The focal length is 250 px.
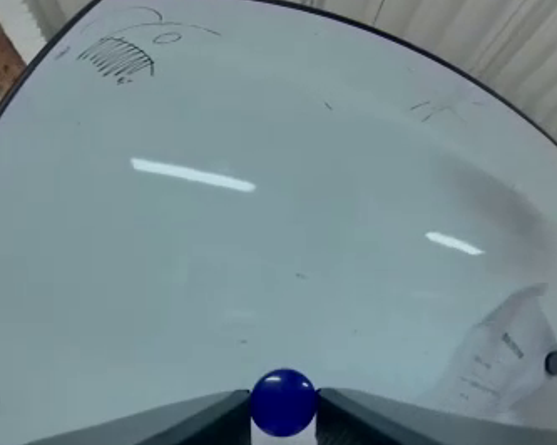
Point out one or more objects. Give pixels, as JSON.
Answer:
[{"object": "paper", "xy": [504, 350]}, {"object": "round blue magnet", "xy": [283, 404]}]

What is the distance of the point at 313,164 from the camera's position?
24.7cm

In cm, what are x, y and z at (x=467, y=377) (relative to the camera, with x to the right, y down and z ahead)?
(20.8, 16.0, 20.6)

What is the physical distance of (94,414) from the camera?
136mm

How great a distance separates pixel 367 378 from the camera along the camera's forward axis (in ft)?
0.618

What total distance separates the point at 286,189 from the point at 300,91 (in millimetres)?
130

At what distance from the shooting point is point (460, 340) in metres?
0.218

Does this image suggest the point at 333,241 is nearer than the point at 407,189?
Yes

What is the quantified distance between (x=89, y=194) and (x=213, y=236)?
121mm

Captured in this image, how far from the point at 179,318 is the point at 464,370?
291 mm

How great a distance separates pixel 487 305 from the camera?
0.240m

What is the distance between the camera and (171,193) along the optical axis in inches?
8.25

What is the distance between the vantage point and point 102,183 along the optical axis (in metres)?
0.200

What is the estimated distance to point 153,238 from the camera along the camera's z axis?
0.636 feet

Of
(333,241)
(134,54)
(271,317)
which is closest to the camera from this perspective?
(271,317)

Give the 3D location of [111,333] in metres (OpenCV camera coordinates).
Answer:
(-0.131, 0.084, 0.162)

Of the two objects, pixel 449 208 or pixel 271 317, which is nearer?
pixel 271 317

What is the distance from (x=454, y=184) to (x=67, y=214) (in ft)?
1.368
